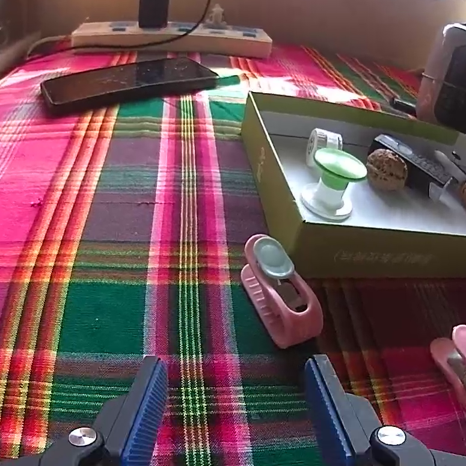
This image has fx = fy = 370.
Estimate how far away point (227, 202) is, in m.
0.21
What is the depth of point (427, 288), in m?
0.19
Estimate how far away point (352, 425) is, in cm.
8.1
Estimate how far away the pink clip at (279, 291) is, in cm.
16.4
